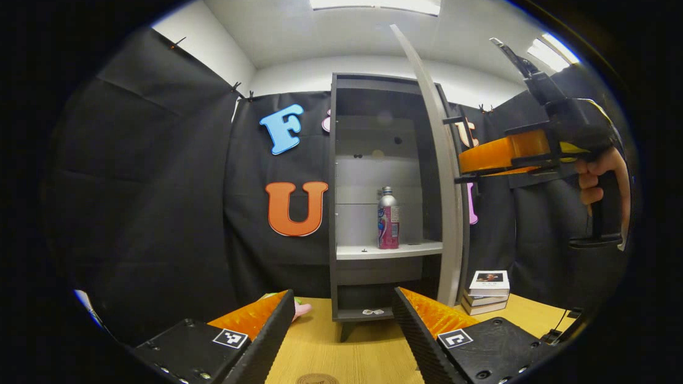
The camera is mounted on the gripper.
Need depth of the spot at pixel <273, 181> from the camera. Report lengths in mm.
About 903 millimeters.
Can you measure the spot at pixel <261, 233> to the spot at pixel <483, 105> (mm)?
roughly 1685 millimeters
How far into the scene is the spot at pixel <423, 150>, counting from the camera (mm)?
Approximately 686 millimeters.
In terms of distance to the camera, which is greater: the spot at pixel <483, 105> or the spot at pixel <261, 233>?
The spot at pixel <483, 105> is more distant.
